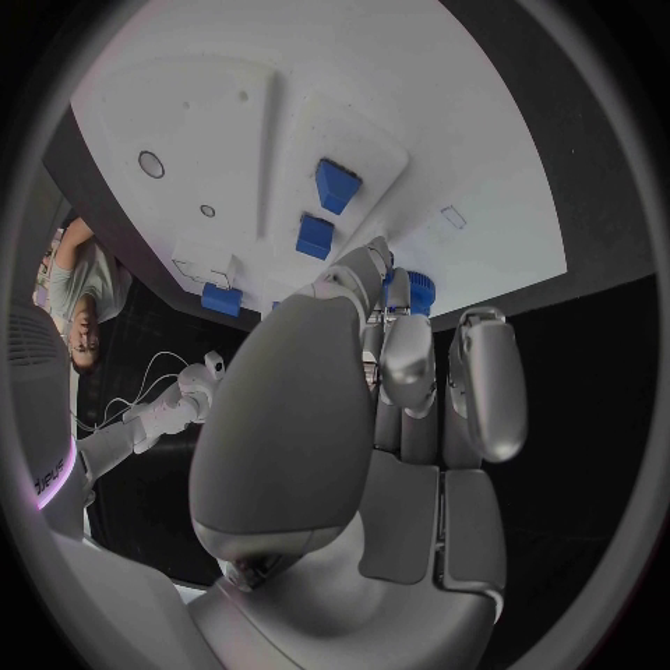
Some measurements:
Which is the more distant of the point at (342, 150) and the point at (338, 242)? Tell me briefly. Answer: The more distant is the point at (338, 242).
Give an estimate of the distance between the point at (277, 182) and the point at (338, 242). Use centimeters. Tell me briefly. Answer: I'd say 5.4 centimetres.
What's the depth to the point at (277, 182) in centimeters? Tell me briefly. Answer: Roughly 9.8 centimetres.
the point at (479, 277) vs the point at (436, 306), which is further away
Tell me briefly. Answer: That would be the point at (436, 306).
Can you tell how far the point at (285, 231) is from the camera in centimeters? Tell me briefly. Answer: Roughly 12.6 centimetres.
